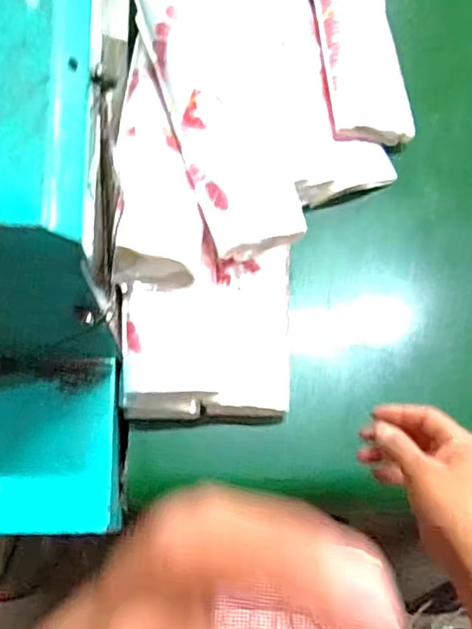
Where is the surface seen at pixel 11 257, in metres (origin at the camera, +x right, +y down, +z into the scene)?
(-0.186, -0.045, 0.460)

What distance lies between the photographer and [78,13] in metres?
0.33

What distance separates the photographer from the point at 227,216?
22.37 inches

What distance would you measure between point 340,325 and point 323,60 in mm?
304

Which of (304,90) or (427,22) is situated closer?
(304,90)

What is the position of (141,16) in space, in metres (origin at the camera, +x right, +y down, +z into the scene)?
(-0.104, -0.313, 0.645)

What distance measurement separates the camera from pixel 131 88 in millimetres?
625

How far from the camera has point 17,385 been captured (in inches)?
19.36

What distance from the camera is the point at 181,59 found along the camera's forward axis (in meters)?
0.61

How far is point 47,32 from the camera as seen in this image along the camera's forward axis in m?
0.32

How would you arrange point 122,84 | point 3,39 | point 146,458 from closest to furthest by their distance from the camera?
point 3,39 < point 146,458 < point 122,84

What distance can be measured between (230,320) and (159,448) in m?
0.16

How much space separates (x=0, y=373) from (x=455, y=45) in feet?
2.14

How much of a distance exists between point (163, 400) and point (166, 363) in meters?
0.04

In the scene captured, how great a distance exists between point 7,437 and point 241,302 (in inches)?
10.76

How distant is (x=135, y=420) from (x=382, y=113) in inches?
17.50

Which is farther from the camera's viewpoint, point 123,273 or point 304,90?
point 304,90

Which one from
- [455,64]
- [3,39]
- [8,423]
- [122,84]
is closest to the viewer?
[3,39]

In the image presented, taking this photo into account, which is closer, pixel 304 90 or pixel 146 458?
pixel 146 458

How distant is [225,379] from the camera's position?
22.16 inches

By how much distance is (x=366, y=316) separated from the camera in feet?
2.08

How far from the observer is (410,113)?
0.69 metres

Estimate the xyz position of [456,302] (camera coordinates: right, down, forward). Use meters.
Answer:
(0.246, -0.008, 0.647)
